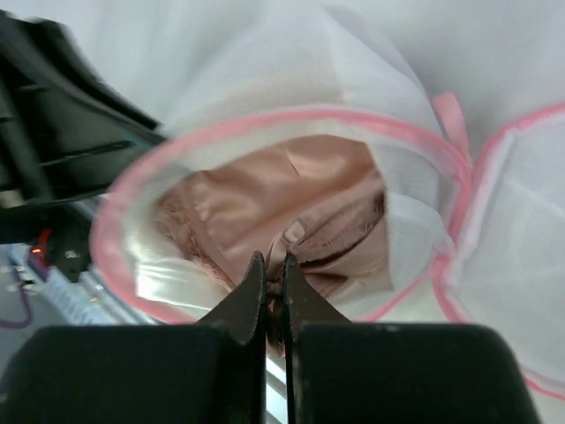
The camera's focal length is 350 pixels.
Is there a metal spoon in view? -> no
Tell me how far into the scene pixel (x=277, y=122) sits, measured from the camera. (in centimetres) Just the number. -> 14.8
